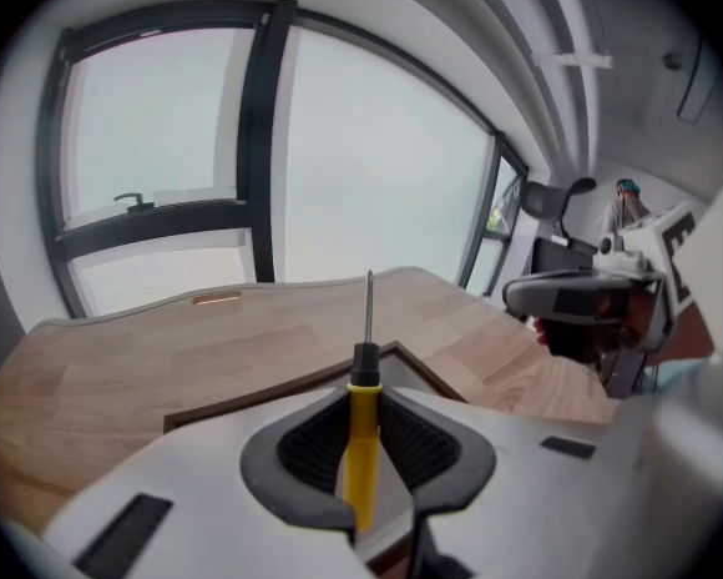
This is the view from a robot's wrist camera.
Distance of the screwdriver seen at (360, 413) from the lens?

Maybe 9.5 cm.

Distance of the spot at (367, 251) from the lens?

Maybe 106.0 cm.

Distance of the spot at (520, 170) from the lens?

Maybe 149.9 cm.

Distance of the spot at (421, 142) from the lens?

Maybe 91.1 cm.

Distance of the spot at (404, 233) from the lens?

Maybe 114.4 cm.

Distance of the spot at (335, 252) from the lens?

Maybe 96.1 cm.

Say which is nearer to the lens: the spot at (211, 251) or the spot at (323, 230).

Closer: the spot at (211, 251)

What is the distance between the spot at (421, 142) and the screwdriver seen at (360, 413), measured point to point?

Just about 128.2 cm.

